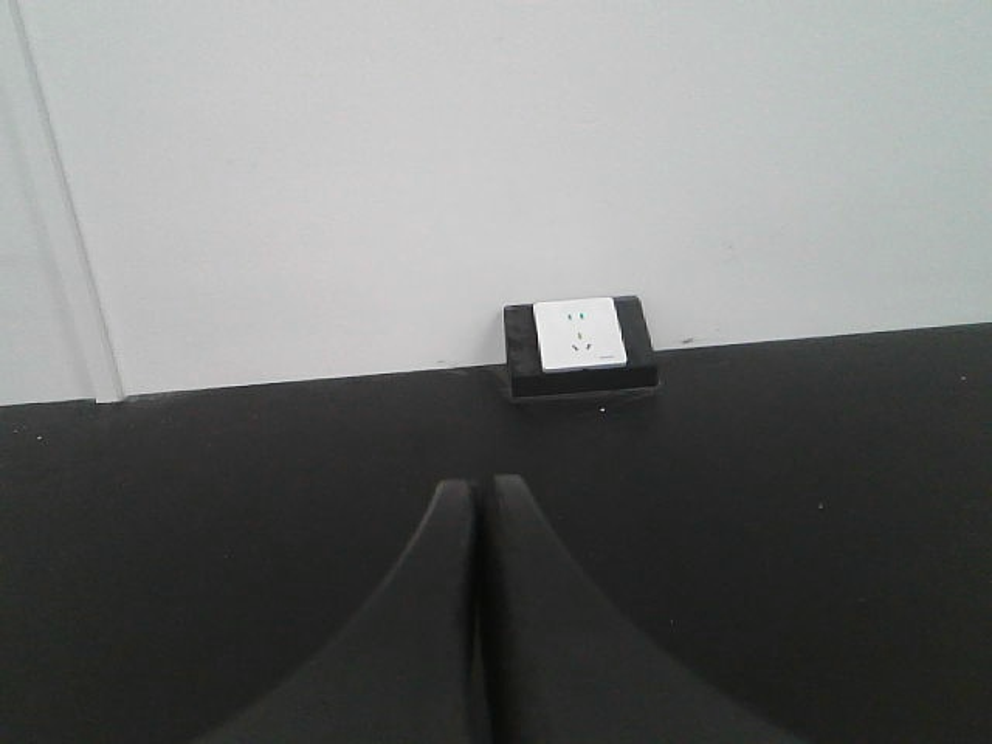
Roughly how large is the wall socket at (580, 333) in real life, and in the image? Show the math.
Actual size: about 8.5 cm
Endpoints: (539, 338), (621, 330)
Size in pixels = sqrt((621 - 539)^2 + (338 - 330)^2) = 82 px
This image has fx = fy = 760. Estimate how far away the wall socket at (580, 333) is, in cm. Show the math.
Distance = focal length * actual size / size in pixels = 760 * 8.5 / 82 = 78.8 cm
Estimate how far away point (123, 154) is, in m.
0.734
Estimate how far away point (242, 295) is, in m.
0.801
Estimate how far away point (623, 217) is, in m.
0.790
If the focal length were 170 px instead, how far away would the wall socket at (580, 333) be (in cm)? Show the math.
Distance = focal length * actual size / size in pixels = 170 * 8.5 / 82 = 17.6 cm
